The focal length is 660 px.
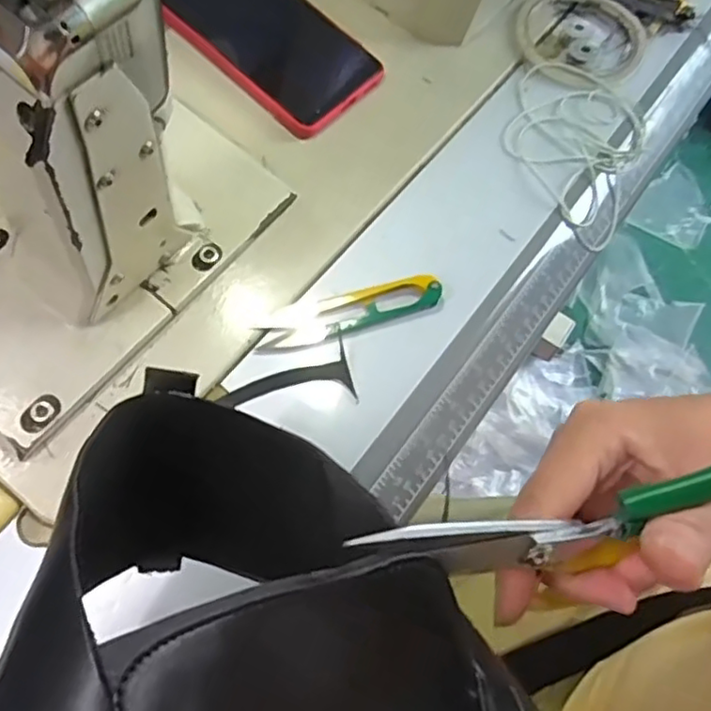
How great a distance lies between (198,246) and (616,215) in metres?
0.265

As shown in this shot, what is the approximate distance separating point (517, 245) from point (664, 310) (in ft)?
3.353

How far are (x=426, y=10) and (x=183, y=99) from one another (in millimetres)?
172

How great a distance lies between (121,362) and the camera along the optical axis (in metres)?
0.319

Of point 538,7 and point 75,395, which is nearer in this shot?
point 75,395

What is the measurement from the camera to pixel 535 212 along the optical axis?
395 mm

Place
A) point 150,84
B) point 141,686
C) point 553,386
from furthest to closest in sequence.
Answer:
point 553,386 → point 150,84 → point 141,686

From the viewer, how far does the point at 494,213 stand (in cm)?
39.6

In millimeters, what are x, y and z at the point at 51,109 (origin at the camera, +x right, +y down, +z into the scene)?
(-93, -75, 193)

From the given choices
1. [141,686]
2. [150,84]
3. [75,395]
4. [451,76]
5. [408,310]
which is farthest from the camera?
[451,76]

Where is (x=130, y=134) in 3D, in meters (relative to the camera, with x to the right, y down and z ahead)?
(-0.083, -0.081, 0.234)

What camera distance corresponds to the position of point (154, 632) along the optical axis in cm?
16.1

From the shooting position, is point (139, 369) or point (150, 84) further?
point (139, 369)

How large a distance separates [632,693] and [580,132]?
0.323 metres

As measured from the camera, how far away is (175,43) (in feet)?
1.306

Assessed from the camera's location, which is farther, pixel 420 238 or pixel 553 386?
pixel 553 386

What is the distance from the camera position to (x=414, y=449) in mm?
340

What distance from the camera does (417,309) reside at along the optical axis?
35.7 centimetres

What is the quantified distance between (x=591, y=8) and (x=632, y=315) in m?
0.907

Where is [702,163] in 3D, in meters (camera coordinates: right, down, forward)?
(0.722, -0.401, 1.366)

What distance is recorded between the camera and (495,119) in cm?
42.6

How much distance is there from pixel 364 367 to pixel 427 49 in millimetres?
236

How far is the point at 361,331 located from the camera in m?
0.346
